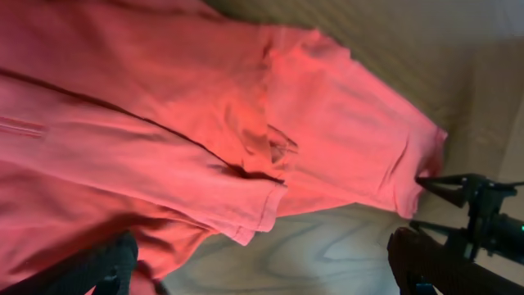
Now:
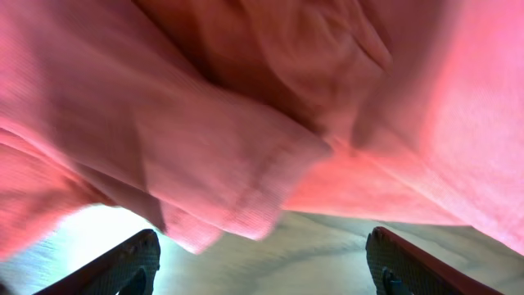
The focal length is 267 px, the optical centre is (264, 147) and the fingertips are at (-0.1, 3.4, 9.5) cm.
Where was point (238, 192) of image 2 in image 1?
[260, 213]
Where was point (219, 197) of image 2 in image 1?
[253, 217]
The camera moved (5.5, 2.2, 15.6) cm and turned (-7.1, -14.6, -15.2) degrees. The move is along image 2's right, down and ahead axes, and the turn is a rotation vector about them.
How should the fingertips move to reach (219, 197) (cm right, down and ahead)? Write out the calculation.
Same point in image 1: (253, 217)
Lens distortion: small
Without the rotation = (253, 217) rotated by (7.1, 14.6, 15.2) degrees = (307, 187)
Shift in x = 307 - 219 = 88 px
Pixels from centre = 307 - 264 = 43 px
Depth = (focal length × move right - pixels from centre × move ahead) / shift = (267 × 5.5 - 43 × 15.6) / 88 = (1468.5 - 670.8) / 88 = 797.7 / 88 = 9.1 cm
Right of the camera = (x - centre x) × depth / focal length = (219 - 264) × 9.1 / 267 = -1.5 cm
Down from the camera = (y - centre y) × depth / focal length = (197 - 147) × 9.1 / 267 = 1.7 cm
From the fingertips = (right, down, depth) - fingertips = (-1.5, 1.7, 9.1) - (-0.1, 3.4, 9.5) = (-1.4, -1.7, -0.4) cm
Between the fingers? maybe
